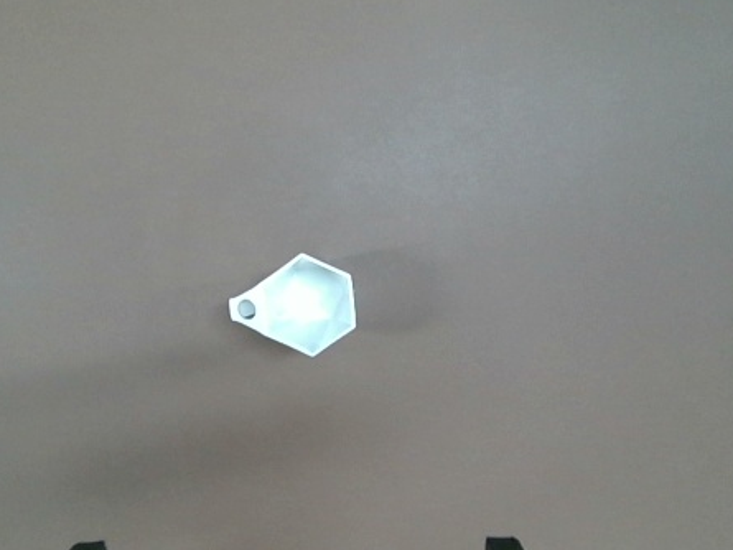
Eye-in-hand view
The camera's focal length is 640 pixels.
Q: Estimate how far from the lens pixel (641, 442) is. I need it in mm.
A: About 648 mm
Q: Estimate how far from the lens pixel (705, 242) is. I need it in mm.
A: About 634 mm
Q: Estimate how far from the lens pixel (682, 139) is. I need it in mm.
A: About 626 mm
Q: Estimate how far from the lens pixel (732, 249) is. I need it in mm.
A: About 634 mm
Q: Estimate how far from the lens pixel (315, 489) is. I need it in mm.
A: About 646 mm
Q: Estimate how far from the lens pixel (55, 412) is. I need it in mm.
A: About 635 mm
